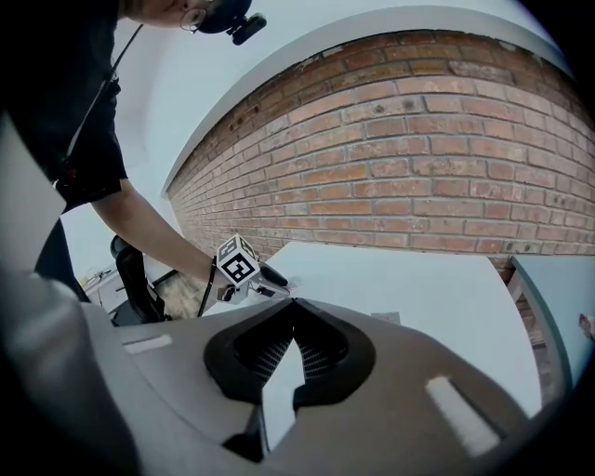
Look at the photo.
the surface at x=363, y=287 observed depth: 0.332m
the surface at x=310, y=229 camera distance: 0.588m
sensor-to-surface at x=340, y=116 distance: 0.341m
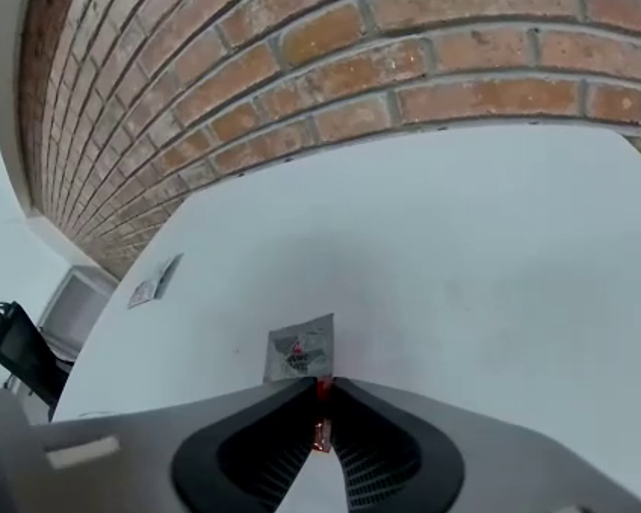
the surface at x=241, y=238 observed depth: 0.264m
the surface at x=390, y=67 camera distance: 0.222m
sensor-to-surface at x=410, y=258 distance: 0.152m
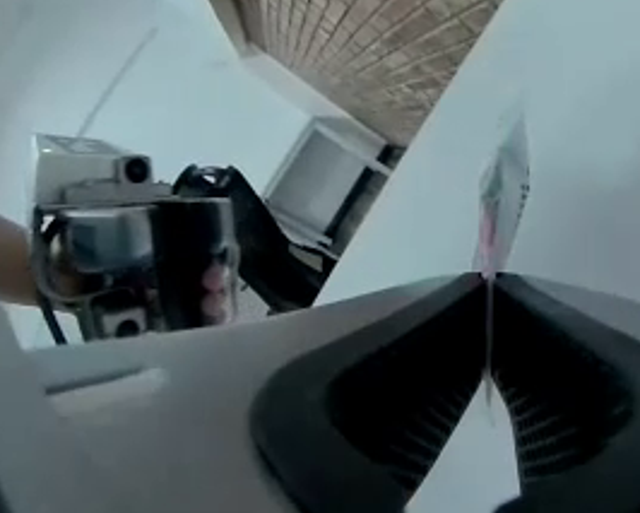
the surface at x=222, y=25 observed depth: 1.700m
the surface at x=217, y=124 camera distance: 2.873m
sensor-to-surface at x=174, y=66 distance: 2.725m
